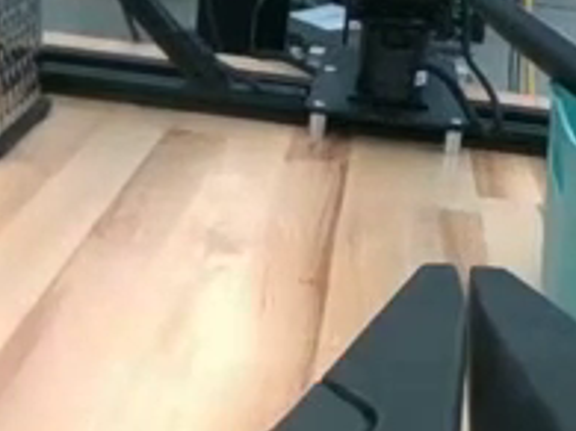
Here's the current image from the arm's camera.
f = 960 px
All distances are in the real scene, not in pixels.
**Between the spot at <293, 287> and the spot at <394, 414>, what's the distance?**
roughly 45.0 cm

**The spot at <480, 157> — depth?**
roughly 73.8 cm

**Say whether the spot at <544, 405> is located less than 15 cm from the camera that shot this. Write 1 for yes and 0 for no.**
1

